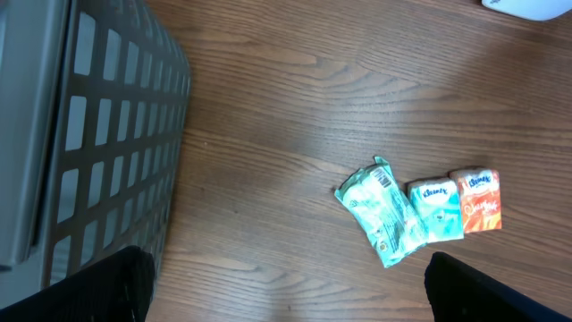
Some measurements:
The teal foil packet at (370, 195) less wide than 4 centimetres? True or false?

False

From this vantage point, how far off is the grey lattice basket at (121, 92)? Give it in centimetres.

That's 17.3 centimetres.

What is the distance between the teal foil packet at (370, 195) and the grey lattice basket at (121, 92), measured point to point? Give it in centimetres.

My estimate is 28.5 centimetres.

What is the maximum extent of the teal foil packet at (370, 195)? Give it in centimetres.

Estimated 11.7 centimetres.

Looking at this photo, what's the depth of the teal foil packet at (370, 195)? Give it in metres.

Estimated at 0.357 metres.

